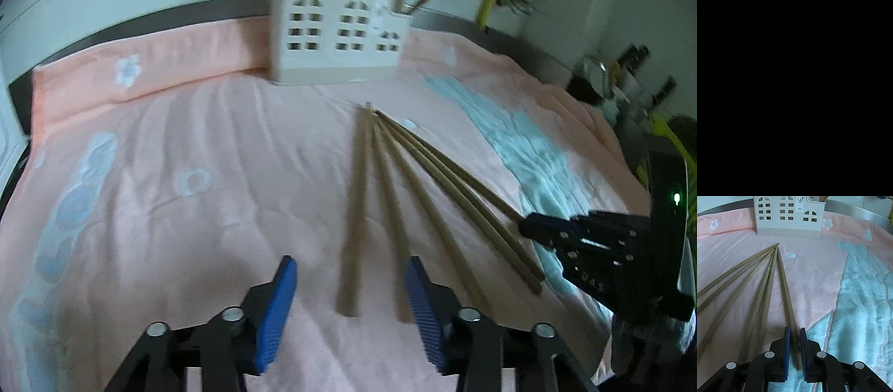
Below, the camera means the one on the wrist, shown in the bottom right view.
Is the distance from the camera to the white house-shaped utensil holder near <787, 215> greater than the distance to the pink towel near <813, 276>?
Yes.
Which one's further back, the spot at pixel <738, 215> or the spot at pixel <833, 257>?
The spot at pixel <738, 215>.
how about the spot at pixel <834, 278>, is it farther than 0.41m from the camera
No.
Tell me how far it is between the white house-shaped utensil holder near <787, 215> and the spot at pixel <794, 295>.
Around 0.238m.
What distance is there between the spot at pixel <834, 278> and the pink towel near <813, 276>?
Around 0.034m.
